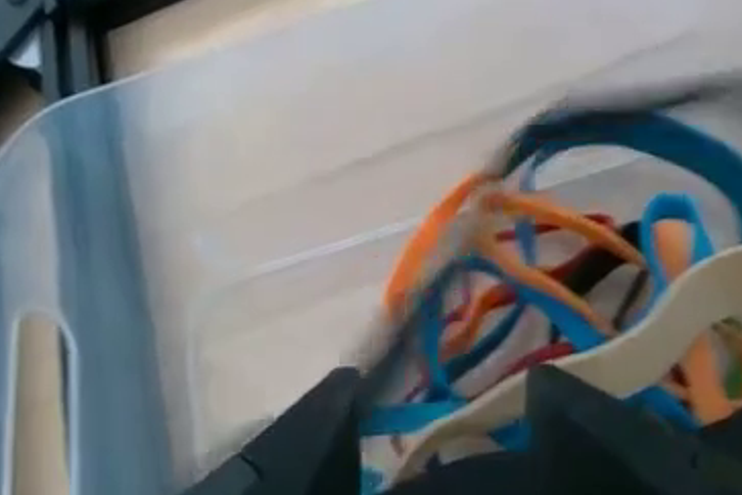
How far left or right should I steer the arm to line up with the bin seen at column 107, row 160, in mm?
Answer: Close to 113 millimeters to the left.
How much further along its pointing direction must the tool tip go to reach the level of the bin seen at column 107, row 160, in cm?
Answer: Around 15.3 centimeters forward.
